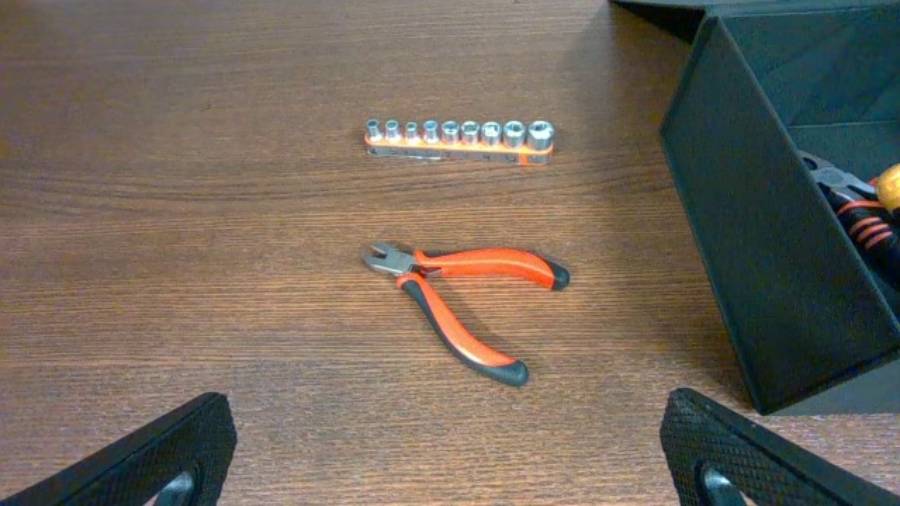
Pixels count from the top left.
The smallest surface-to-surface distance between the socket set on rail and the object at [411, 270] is 0.071 metres.
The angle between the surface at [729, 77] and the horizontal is 89°.
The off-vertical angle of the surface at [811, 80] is 4°.
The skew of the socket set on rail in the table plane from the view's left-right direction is 7°.
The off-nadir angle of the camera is 33°.
